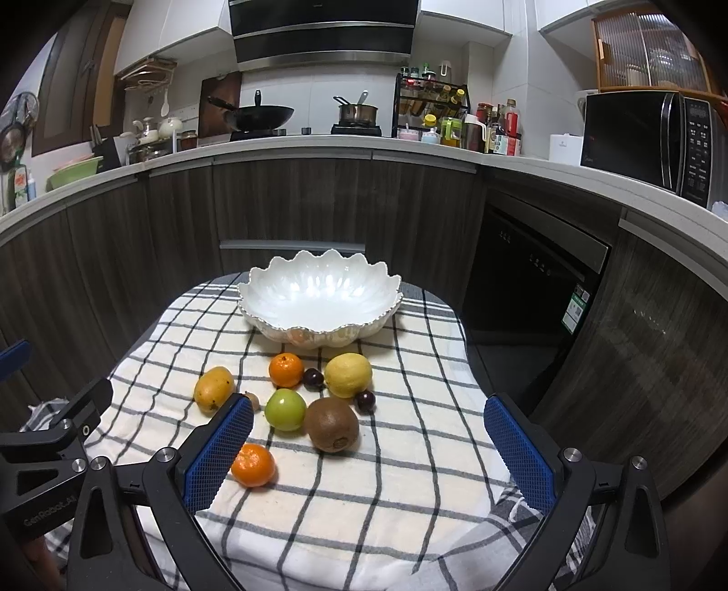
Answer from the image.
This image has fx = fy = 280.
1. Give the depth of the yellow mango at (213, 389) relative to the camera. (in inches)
11.6 in
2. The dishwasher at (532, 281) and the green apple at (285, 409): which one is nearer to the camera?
the green apple
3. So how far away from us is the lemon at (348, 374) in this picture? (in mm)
327 mm
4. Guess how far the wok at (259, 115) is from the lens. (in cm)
88.1 cm
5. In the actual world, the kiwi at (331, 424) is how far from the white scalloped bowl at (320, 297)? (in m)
0.330 m
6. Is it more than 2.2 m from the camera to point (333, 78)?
no
